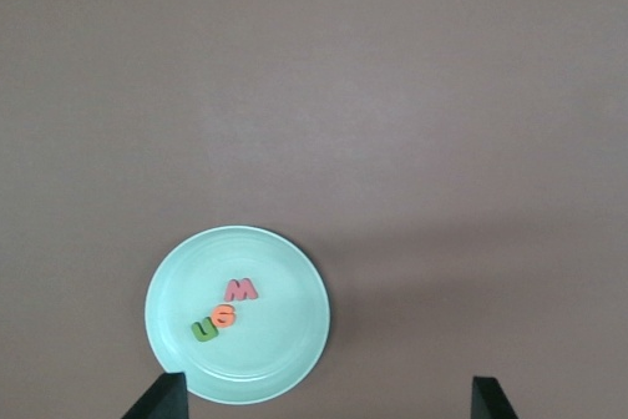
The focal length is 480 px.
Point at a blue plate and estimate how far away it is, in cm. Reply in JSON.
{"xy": [256, 358], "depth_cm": 54.4}
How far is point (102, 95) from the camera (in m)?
0.52
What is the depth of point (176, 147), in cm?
53.0
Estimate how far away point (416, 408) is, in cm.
55.6
